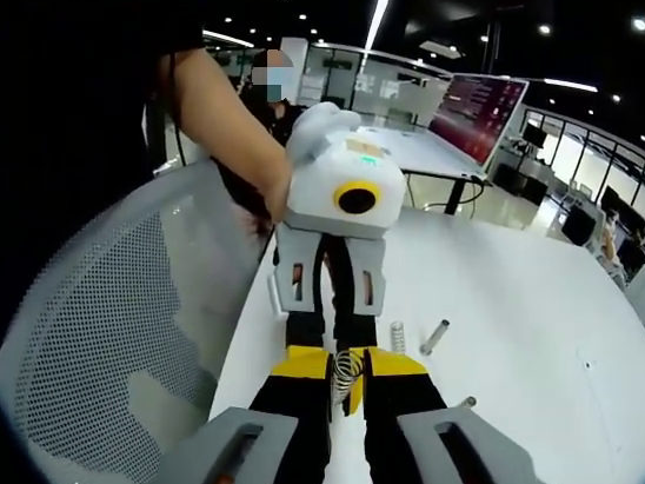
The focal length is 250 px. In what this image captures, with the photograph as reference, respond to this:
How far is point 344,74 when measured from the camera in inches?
175.00

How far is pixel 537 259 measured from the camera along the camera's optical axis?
0.481m

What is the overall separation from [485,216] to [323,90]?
4.144 m

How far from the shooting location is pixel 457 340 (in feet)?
0.916

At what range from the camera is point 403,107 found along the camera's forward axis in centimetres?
456.1

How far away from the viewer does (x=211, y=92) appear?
22.0cm

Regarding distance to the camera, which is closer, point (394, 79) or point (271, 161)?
point (271, 161)

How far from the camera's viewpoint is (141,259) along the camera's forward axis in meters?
0.188

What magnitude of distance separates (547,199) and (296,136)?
580.0 cm

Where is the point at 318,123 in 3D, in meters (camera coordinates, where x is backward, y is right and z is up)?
(-0.143, -0.003, 0.074)

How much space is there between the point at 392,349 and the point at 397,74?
5616 millimetres

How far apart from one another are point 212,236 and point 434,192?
2.921 metres

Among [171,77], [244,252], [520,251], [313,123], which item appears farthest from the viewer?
[520,251]

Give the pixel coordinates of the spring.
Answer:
[344,377]

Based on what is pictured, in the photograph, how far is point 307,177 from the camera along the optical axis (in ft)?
0.465

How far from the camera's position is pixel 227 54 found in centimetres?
403.0

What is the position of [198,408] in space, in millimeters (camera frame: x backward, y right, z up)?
(-199, -137, -176)

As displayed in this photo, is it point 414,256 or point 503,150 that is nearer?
point 414,256
